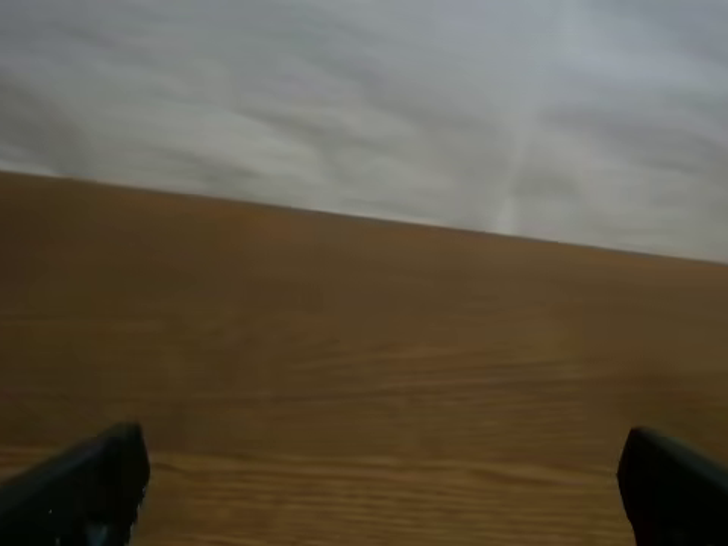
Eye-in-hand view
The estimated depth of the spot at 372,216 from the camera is 65.3 centimetres.
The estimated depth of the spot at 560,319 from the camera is 49.9 centimetres.
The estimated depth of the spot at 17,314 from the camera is 38.0 centimetres.
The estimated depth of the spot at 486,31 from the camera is 54.7 centimetres.
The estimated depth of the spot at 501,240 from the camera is 65.3 centimetres.
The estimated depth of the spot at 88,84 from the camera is 55.2 centimetres.
